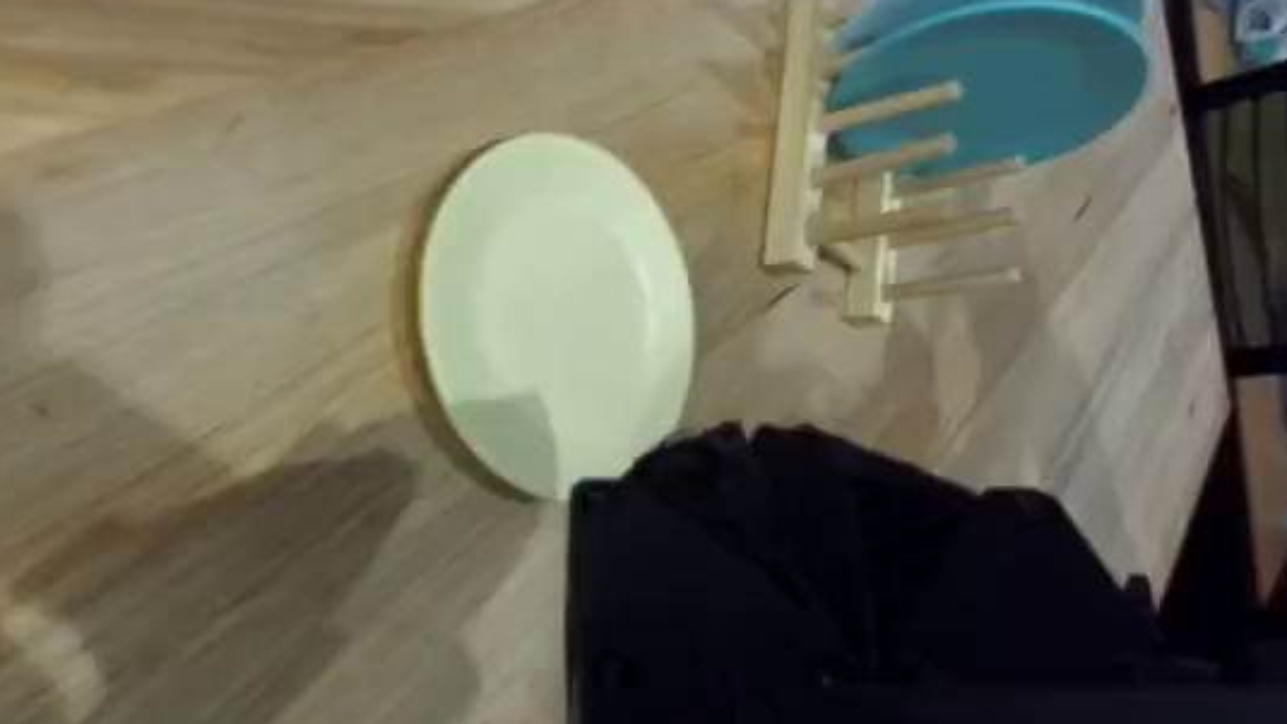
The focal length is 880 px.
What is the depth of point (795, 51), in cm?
37.1
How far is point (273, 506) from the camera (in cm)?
21.1
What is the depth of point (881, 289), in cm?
39.3
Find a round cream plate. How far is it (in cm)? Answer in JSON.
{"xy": [556, 294], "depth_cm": 27.3}
